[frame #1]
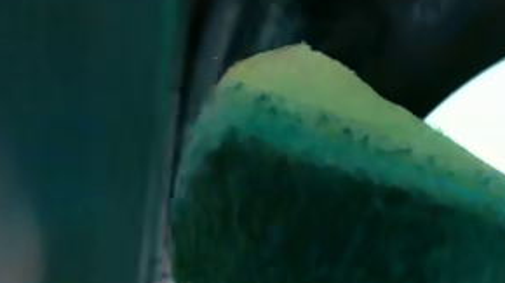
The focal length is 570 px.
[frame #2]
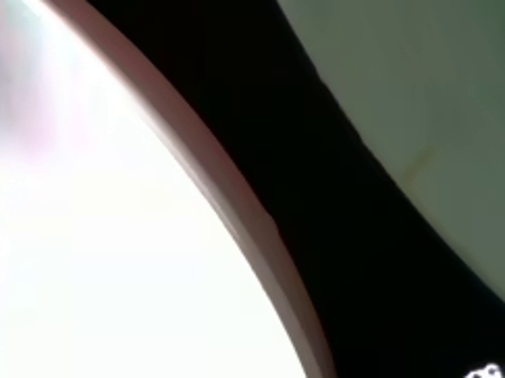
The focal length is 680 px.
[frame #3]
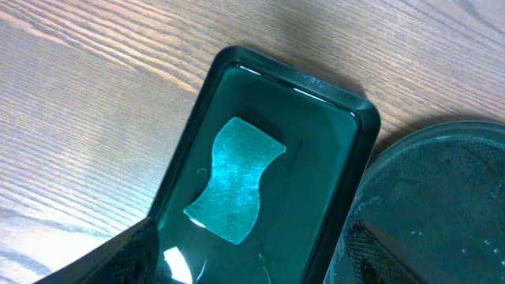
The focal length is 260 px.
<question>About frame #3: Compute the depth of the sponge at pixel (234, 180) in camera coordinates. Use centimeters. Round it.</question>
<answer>27 centimeters</answer>
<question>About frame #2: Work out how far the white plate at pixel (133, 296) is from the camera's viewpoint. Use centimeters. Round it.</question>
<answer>10 centimeters</answer>
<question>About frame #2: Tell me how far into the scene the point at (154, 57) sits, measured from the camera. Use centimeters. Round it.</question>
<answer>9 centimeters</answer>
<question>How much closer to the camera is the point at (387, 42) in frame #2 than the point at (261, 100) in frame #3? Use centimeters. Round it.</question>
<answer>22 centimeters</answer>
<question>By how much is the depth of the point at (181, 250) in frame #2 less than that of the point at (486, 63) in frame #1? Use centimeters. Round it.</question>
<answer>7 centimeters</answer>
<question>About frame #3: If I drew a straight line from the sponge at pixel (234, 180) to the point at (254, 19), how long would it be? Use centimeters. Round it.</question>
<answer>19 centimeters</answer>
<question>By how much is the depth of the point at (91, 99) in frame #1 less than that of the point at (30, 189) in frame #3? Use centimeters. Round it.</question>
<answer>9 centimeters</answer>
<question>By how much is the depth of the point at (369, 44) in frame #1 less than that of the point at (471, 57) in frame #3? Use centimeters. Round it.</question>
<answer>16 centimeters</answer>
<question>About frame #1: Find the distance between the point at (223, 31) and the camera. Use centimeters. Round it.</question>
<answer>17 centimeters</answer>
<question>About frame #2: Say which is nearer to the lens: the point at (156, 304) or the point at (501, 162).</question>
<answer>The point at (501, 162)</answer>
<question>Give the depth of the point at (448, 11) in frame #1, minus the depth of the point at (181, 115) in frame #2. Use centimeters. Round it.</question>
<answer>8 centimeters</answer>
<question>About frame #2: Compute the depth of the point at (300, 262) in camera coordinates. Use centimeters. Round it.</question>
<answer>10 centimeters</answer>
